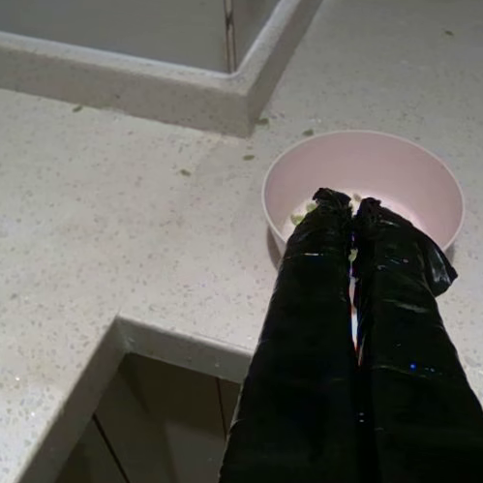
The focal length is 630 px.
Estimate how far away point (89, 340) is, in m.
0.357
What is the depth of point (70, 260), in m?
0.393
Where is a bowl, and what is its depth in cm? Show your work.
Location: (365, 177)
Edge pixels: (260, 192), (460, 189)
Apparent size = √((460 − 260)² + (192 − 189)²) = 200 px
Physical size ≈ 12.3 cm
Depth = focal length × physical size / apparent size = 630 × 12.3 / 200 = 38.7 cm
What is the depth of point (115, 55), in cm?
46.1
